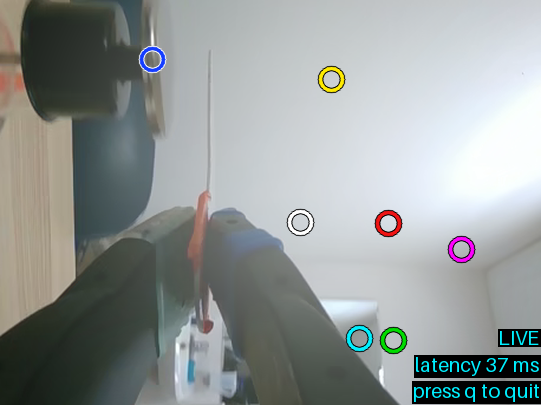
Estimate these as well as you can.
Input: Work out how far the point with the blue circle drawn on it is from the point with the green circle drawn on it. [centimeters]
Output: ~262 cm
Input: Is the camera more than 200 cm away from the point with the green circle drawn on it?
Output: Yes
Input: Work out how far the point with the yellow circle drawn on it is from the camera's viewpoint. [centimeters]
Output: ~129 cm
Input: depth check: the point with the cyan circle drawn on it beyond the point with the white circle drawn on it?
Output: Yes
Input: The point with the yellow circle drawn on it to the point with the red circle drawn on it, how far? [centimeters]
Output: ~103 cm
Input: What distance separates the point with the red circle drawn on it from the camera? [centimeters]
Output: ~215 cm
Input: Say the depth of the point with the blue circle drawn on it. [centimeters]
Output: ~12 cm
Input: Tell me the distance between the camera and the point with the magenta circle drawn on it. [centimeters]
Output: ~244 cm
